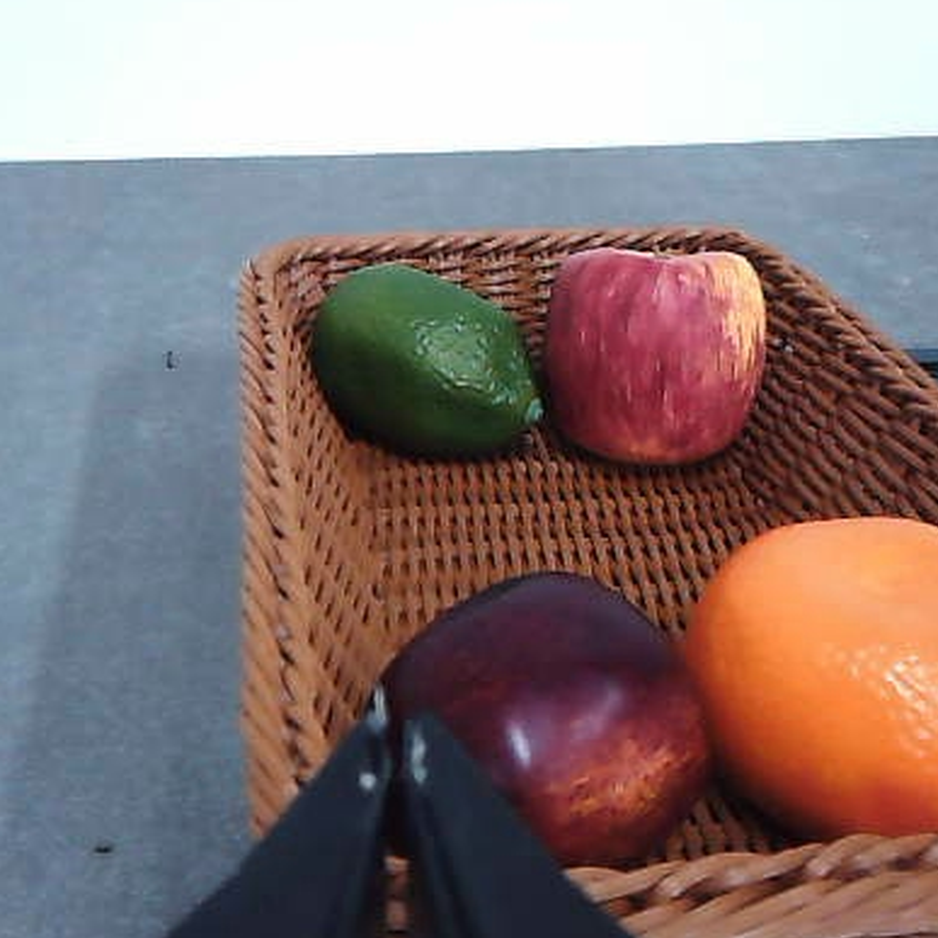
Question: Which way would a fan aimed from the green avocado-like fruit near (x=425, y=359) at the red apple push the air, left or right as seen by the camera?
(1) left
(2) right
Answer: (2) right

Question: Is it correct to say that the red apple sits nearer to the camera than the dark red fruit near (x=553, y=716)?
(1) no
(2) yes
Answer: (1) no

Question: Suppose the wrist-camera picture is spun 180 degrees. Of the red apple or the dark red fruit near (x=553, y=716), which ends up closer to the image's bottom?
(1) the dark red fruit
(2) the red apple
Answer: (2) the red apple

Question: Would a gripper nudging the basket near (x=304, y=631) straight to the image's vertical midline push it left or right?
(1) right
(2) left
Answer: (1) right

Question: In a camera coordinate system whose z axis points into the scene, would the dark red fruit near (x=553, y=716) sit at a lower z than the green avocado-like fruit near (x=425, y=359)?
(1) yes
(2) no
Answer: (1) yes

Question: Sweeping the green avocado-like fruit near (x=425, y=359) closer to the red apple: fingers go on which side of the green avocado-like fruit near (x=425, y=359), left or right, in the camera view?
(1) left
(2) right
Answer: (1) left

